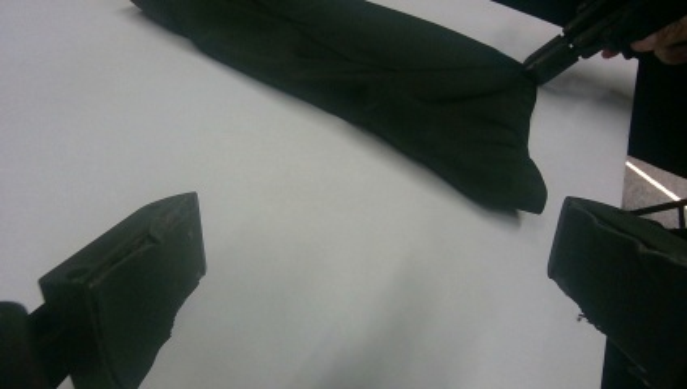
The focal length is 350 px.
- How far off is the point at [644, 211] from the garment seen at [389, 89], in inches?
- 46.5 in.
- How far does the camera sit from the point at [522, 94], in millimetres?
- 298 mm.
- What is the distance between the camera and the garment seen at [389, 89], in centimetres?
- 26.1 cm.
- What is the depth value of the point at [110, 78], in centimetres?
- 24.4 cm.
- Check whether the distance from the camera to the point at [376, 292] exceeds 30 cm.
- No.
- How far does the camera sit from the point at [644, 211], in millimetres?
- 1049 mm.
